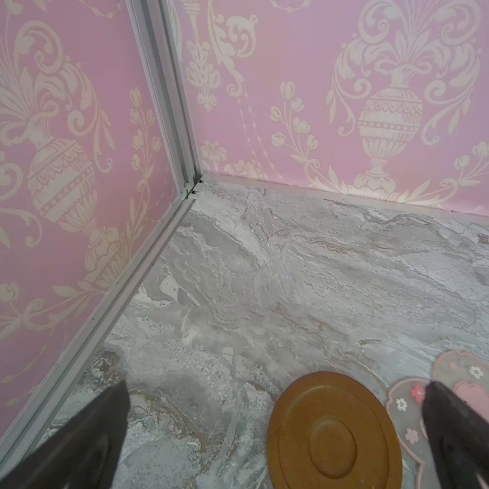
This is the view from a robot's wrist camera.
Q: If the camera wanted to lean toward the brown wooden disc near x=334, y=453, which way would it lean, left or right?
A: right
Q: From the camera's view, does the brown wooden disc add to the count of things on the gripper's left side?
A: no
